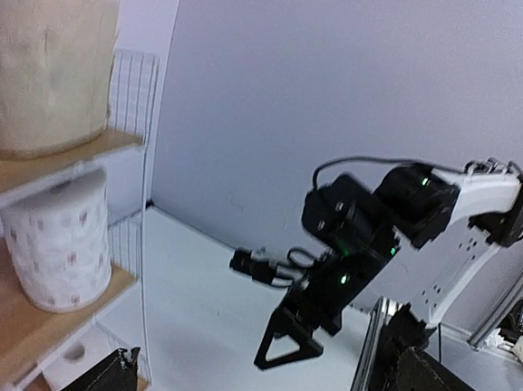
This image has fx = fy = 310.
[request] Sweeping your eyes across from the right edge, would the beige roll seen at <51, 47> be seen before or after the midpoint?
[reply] after
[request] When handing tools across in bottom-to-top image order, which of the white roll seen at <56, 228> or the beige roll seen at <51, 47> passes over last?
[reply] the beige roll
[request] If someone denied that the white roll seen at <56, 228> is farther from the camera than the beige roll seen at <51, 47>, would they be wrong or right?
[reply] wrong
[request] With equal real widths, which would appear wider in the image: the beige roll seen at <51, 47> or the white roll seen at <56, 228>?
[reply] the beige roll
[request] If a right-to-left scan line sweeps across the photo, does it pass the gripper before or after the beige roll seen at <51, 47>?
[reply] before
